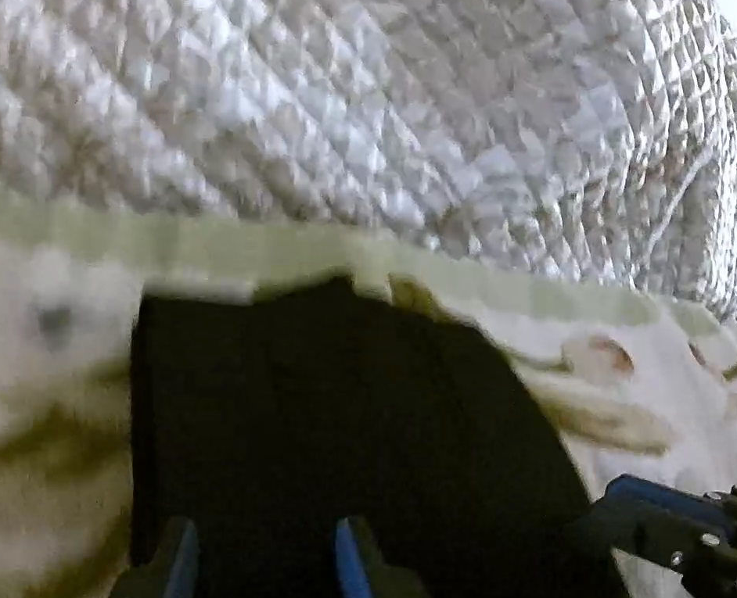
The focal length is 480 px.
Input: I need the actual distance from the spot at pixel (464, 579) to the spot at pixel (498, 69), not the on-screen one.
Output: The Euclidean distance from the spot at pixel (464, 579) to the spot at pixel (498, 69) measures 0.408 meters.
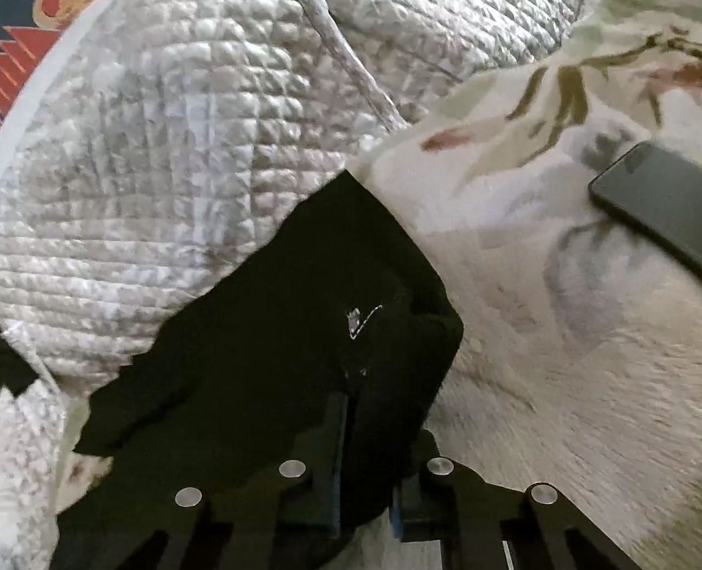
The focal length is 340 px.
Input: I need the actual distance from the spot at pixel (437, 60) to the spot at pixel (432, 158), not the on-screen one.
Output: The Euclidean distance from the spot at pixel (437, 60) to the spot at pixel (432, 158) measures 0.224 meters.
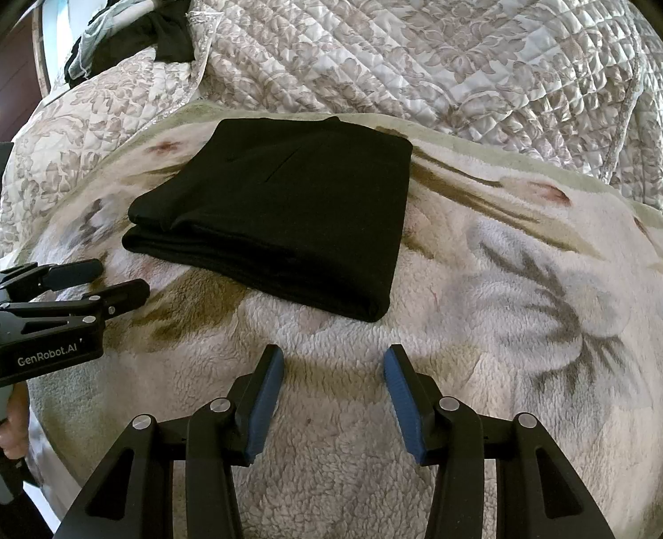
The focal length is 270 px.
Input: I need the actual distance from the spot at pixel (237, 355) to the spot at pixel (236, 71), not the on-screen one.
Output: The Euclidean distance from the spot at pixel (237, 355) to the spot at pixel (236, 71) measures 0.507 meters.
